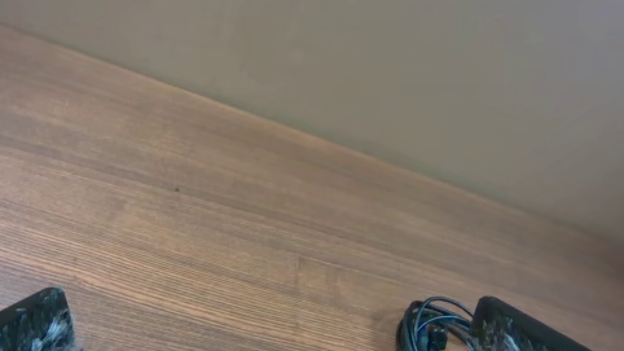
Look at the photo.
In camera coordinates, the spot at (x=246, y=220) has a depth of 40 cm.
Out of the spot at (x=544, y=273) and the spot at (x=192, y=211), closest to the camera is the spot at (x=192, y=211).
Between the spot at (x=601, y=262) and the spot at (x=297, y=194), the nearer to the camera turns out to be the spot at (x=297, y=194).
